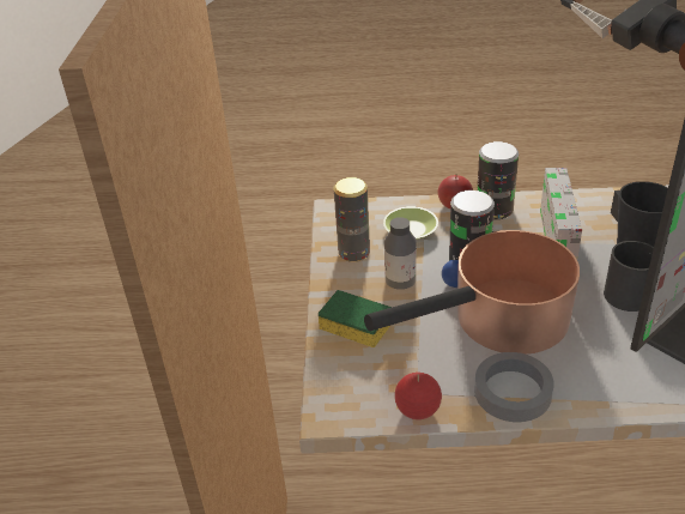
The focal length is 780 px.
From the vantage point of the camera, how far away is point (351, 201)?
1.194 metres

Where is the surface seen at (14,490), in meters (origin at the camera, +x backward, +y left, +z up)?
(-2.073, 0.853, -0.609)

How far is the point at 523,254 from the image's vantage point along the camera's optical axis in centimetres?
117.5

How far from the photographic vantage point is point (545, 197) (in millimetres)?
1292

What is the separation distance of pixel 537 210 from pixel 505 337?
1.210ft

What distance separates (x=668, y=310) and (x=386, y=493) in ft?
4.134

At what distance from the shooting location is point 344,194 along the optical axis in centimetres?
119.0

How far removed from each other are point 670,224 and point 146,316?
555mm

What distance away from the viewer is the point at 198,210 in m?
1.101

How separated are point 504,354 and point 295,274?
1.705m

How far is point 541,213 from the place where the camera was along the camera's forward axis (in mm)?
1331

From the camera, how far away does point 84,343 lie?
2.502 metres

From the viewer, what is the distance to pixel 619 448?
2051mm

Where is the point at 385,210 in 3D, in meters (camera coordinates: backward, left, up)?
(-1.384, -0.076, 0.083)

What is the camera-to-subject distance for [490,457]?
2.058 metres

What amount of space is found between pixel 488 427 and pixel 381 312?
0.658 ft

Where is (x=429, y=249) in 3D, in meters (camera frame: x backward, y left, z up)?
(-1.285, -0.144, 0.012)
